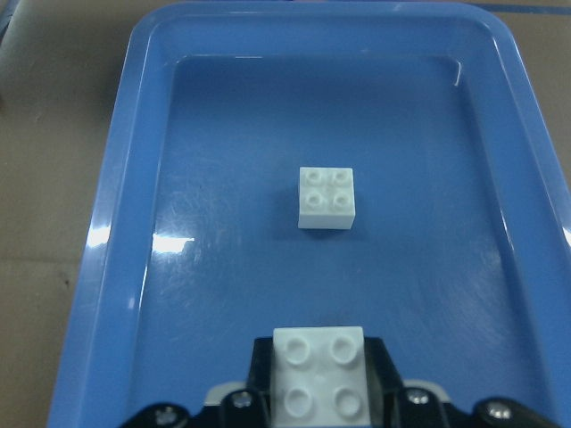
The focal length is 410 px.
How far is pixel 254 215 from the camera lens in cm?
25.7

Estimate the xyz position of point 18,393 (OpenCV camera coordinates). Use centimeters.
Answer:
(-13.8, 9.2, 21.2)

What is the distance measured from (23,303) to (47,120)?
129 millimetres

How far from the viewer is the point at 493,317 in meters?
0.229

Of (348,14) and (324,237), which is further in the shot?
(348,14)

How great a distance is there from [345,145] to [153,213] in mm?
133

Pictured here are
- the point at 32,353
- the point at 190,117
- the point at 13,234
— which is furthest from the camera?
the point at 190,117

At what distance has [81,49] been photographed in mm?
318

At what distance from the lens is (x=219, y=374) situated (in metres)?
0.216

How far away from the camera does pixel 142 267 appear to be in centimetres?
24.1

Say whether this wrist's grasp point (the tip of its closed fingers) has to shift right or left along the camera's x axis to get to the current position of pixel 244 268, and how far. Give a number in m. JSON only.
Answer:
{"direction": "left", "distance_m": 0.036}

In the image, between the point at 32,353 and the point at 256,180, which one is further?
the point at 256,180

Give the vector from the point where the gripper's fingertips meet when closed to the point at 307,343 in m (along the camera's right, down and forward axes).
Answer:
(-0.005, -0.011, -0.010)

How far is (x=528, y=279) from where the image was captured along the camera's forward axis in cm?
23.3

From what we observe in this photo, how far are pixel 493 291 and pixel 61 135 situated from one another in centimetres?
29.3

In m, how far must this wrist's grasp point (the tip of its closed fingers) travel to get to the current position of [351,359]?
0.020

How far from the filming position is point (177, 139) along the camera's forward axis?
11.11 inches

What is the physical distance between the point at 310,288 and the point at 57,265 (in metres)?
0.148

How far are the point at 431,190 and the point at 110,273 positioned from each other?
197 mm

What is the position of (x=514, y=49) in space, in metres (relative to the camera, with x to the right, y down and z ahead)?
(0.152, -0.111, 0.277)

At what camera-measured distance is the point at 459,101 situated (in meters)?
0.298

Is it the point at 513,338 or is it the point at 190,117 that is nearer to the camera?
the point at 513,338

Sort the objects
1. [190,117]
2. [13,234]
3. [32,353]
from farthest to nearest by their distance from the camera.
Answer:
[190,117]
[13,234]
[32,353]

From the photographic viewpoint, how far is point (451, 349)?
0.729ft

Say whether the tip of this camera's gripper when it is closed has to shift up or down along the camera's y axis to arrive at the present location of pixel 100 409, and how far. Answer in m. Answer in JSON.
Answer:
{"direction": "down", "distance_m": 0.036}

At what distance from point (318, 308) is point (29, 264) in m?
0.170

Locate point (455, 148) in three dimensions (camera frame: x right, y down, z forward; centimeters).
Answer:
(11.3, -4.4, 28.0)
